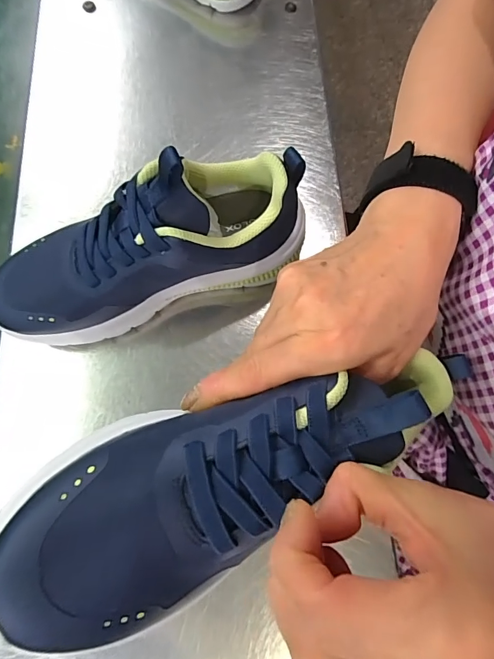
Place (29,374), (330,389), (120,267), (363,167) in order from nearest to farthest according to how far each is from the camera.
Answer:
1. (330,389)
2. (120,267)
3. (29,374)
4. (363,167)

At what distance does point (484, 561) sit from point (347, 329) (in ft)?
0.30

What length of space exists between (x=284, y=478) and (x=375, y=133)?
1.26 m

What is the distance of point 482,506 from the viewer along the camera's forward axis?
5.87 inches

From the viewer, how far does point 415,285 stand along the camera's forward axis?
0.631 feet

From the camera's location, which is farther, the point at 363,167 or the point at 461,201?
the point at 363,167

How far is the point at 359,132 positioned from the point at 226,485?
1239mm

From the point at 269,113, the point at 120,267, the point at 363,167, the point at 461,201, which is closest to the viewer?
the point at 461,201

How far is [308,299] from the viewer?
18.7 cm

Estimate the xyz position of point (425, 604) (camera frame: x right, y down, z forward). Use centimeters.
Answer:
(4.8, 7.1, 11.3)

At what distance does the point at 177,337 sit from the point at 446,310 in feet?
0.62

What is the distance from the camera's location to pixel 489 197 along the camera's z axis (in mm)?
199

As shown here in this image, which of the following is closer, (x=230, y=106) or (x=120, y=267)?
(x=120, y=267)

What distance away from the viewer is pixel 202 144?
1.137ft

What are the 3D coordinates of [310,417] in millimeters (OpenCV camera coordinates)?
(28, 35, 175)

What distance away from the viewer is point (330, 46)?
1200mm

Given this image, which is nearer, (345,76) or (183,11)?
(183,11)

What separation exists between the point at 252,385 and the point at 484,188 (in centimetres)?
16.0

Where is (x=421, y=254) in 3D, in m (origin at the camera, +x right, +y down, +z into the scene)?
(0.090, -0.040, 0.196)

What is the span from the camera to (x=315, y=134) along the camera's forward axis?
34.8 cm

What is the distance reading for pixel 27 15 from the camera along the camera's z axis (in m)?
0.41

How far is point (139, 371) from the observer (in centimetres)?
31.2

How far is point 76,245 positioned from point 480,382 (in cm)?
26.0
